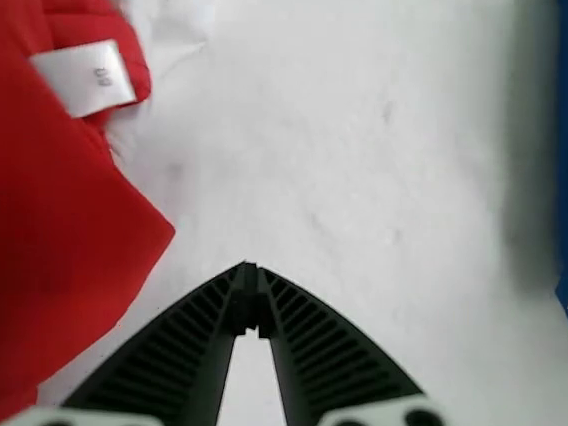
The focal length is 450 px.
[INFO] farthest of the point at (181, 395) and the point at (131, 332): the point at (131, 332)
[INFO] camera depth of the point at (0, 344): 0.13 m
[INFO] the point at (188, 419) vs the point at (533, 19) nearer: the point at (188, 419)
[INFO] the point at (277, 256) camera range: 0.17 m
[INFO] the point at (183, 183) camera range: 0.17 m
